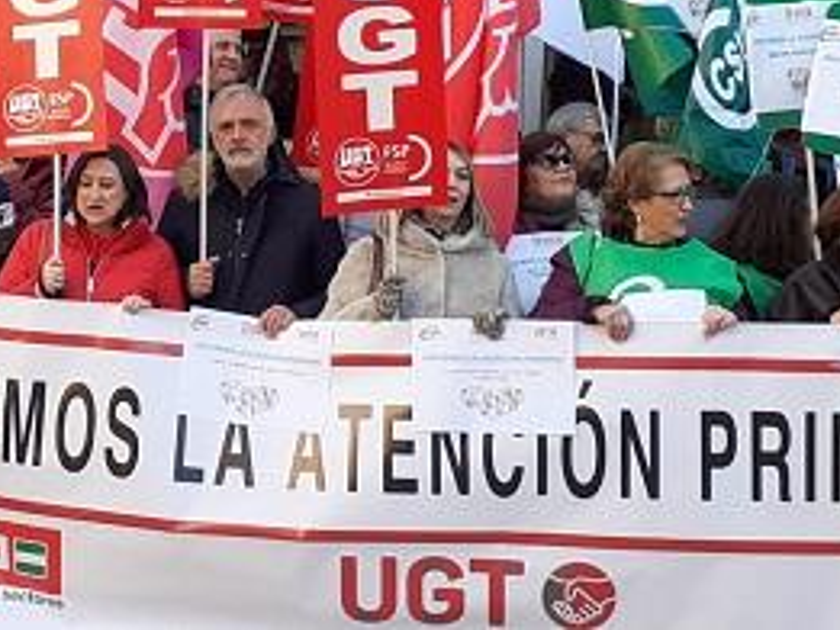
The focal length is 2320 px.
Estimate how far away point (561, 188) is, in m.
7.527
